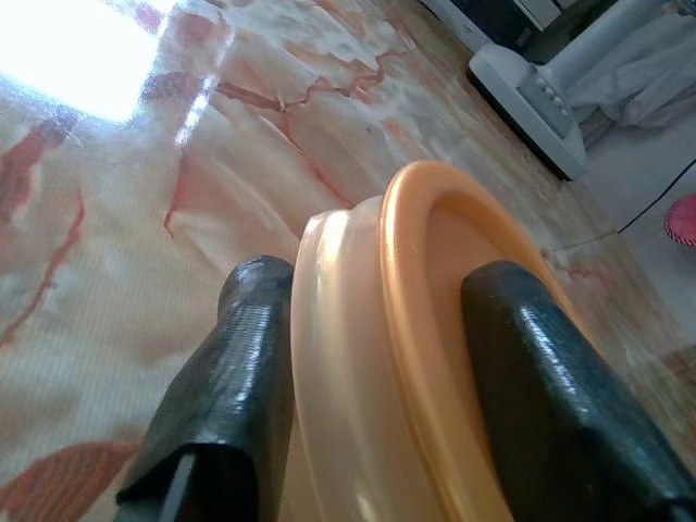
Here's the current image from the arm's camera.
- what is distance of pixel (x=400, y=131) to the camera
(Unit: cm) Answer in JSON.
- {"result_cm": 32.7}
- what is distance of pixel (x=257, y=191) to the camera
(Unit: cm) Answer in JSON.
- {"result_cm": 18.1}
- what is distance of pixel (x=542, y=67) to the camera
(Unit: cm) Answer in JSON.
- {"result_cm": 70.2}
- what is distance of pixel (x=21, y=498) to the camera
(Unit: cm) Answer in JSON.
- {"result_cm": 8.4}
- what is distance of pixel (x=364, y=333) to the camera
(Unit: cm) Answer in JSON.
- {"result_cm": 7.1}
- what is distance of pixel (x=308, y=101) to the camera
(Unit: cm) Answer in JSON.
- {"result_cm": 25.8}
